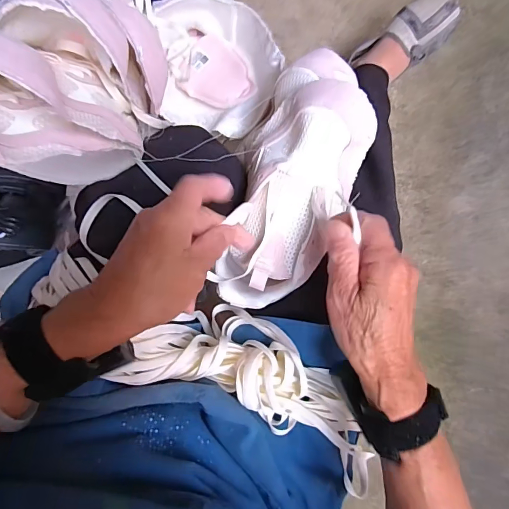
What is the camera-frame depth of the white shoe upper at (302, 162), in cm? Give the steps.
Edges: (338, 55), (235, 306)
Actual span parallel to the image plane: about 25.5 cm
Apparent span = sqrt((338 - 235)^2 + (306 - 55)^2) = 271 px
Focal length: about 390 px
Depth = focal length * actual span / apparent span = 390 * 25.5 / 271 = 36.7 cm
